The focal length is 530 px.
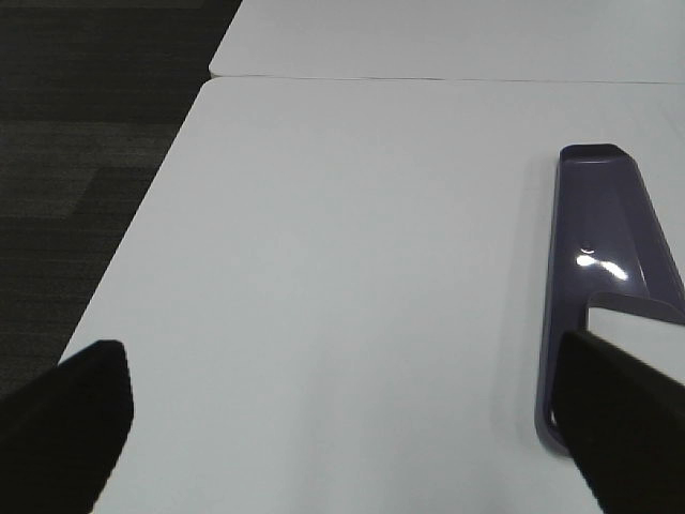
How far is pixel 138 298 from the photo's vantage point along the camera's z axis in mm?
453

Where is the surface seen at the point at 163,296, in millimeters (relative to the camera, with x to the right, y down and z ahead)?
(-151, 53, 452)

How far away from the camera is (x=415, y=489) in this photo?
349mm

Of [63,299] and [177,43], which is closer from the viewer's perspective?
[63,299]

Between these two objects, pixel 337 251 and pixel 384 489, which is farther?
pixel 337 251

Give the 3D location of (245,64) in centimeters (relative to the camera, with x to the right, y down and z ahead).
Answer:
(-12.1, -21.5, 67.6)

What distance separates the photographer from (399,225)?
49.5 cm

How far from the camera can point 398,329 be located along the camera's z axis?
1.394 ft

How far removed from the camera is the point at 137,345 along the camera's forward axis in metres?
0.423

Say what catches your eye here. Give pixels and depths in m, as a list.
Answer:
- dustpan [610,268]: 0.442 m

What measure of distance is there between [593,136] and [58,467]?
58.9 centimetres

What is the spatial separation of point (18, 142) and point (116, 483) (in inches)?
70.26

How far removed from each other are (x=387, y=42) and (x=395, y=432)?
20.07 inches

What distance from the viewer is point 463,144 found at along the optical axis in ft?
1.855

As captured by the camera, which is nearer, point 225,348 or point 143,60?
point 225,348

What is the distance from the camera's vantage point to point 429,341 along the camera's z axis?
41.7 cm

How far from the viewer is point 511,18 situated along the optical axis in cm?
72.6

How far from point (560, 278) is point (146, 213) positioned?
0.382 m
